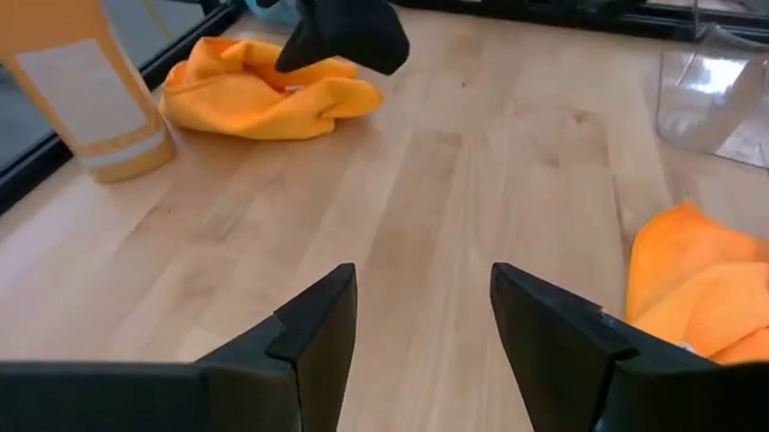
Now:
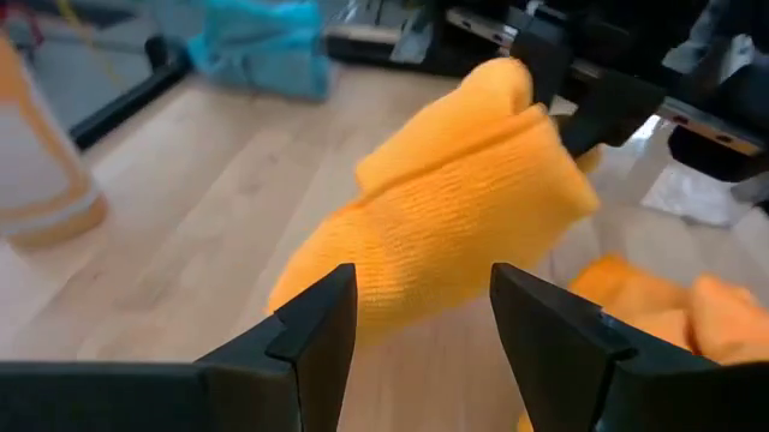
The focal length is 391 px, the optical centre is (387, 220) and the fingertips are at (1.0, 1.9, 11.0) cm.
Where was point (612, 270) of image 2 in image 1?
[683, 222]
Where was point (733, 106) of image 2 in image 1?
out of view
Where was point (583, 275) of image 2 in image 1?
[651, 225]
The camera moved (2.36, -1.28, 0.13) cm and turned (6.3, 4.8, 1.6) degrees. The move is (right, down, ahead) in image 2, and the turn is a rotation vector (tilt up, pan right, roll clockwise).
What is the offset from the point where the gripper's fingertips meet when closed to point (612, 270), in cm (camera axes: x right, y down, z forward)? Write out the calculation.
Match in image 1: (683, 222)
Lens distortion: small, but the point shifts too little to triangulate reliably
Estimated depth ≈ 31.5 cm
Right of the camera ≈ 18.3 cm
Down from the camera ≈ 4.1 cm
Offset = (right, down, depth) - fingertips = (18.3, 4.1, 31.5) - (1.0, 1.9, 11.0) = (17.3, 2.2, 20.5) cm
Between the fingers? no
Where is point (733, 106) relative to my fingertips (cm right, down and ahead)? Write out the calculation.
Match in image 1: out of view, so can't triangulate
Estimated depth ≈ 16.3 cm
Right of the camera ≈ 14.6 cm
Down from the camera ≈ -4.8 cm
Offset = (right, down, depth) - fingertips = (14.6, -4.8, 16.3) - (1.0, 1.9, 11.0) = (13.6, -6.7, 5.3) cm
Between the fingers? no
